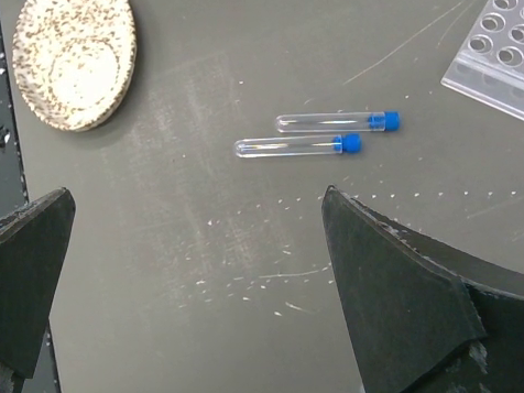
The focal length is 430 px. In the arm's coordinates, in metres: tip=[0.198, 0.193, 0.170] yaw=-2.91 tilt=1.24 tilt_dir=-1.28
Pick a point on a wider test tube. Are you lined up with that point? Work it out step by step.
Wider test tube: pixel (341, 122)
Where the gripper would land, going straight down: (241, 254)
Error right in the image ~ 0.076 m
Error up in the image ~ 0.091 m
Image right, in the arm's axes = (cos(yaw), sin(yaw)) = (cos(-2.91), sin(-2.91)) = (-0.973, -0.230)
Image up, in the arm's axes = (-sin(yaw), cos(yaw)) = (0.230, -0.973)
Move = error right * image right + error up * image up = 0.076 * (-0.973, -0.230) + 0.091 * (0.230, -0.973) = (-0.053, -0.106) m
Target = tip + move = (0.198, 0.193) + (-0.053, -0.106) = (0.145, 0.087) m
Length of the move = sqrt((-0.053)**2 + (-0.106)**2) = 0.119 m
Lined up (within 0.02 m)? 0.119 >= 0.02, so no
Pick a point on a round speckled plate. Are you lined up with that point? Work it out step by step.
Round speckled plate: pixel (74, 45)
Where the gripper would land, going straight down: (241, 254)
Error right in the image ~ -0.141 m
Error up in the image ~ 0.181 m
Image right, in the arm's axes = (cos(yaw), sin(yaw)) = (cos(-2.91), sin(-2.91)) = (-0.973, -0.230)
Image up, in the arm's axes = (-sin(yaw), cos(yaw)) = (0.230, -0.973)
Move = error right * image right + error up * image up = -0.141 * (-0.973, -0.230) + 0.181 * (0.230, -0.973) = (0.179, -0.144) m
Target = tip + move = (0.198, 0.193) + (0.179, -0.144) = (0.377, 0.049) m
Length of the move = sqrt(0.179**2 + (-0.144)**2) = 0.230 m
Lined up (within 0.02 m)? 0.230 >= 0.02, so no
